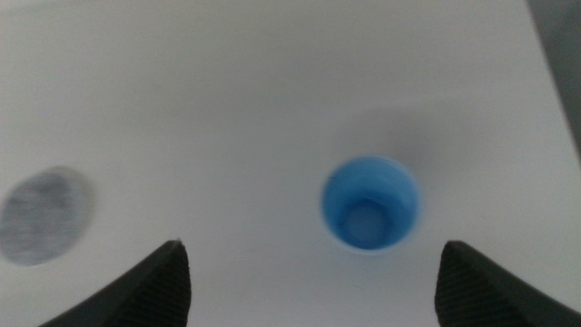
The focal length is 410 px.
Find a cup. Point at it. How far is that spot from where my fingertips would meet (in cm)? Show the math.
Where the fingertips would meet: pixel (309, 276), depth ≈ 11.9 cm
Cup: pixel (371, 204), depth ≈ 35.3 cm
Forward = object depth - fingertip depth = 35.3 - 11.9 = 23.4 cm
Right of the fingertips ≈ 6.8 cm
Down from the fingertips ≈ 0.2 cm
Distance = √(forward² + right² + down²) = √(23.4² + 6.8² + 0.2²) = 24.4 cm
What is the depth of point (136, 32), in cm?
46.4
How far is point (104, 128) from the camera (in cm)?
42.1
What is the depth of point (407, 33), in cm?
41.1
